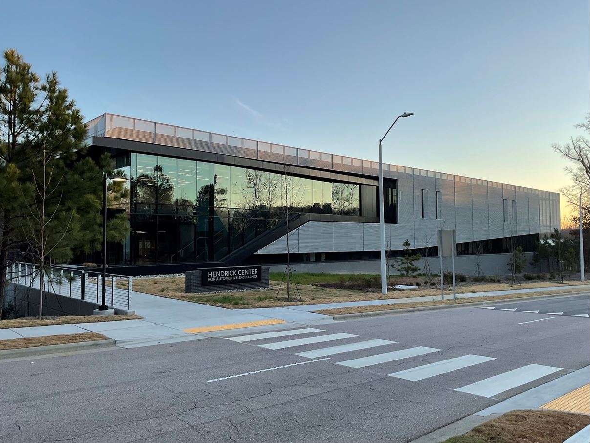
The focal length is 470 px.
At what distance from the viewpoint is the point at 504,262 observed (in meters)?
64.4

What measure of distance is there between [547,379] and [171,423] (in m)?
6.60

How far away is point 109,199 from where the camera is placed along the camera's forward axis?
18.6 m

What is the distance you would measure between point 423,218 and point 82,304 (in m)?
41.1

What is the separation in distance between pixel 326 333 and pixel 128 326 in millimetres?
5672

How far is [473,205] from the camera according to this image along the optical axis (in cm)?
5996

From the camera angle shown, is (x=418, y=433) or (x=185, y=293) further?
(x=185, y=293)

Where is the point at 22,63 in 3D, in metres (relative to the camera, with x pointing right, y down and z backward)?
(-10.32, -5.97, -17.68)

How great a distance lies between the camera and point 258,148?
36.5 meters

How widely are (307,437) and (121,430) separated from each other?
2.29m

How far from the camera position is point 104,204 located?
15808mm

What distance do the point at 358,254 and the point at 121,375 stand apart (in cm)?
3764

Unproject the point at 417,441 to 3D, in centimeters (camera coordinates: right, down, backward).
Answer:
(145, 260, -552)

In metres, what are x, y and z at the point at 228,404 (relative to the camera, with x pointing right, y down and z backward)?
(-0.97, 2.66, -6.79)

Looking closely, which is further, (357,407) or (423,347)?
(423,347)

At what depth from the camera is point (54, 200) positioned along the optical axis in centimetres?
1786

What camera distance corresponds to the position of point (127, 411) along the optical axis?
6.47 meters

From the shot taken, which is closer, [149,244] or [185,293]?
[185,293]

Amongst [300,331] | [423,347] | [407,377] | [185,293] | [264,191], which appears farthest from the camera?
[264,191]

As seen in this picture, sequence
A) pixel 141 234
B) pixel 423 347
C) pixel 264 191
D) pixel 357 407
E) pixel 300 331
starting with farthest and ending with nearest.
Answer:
pixel 264 191 → pixel 141 234 → pixel 300 331 → pixel 423 347 → pixel 357 407

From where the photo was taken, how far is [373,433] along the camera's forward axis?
5.81 meters

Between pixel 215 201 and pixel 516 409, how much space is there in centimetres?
2911

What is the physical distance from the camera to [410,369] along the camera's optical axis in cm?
902
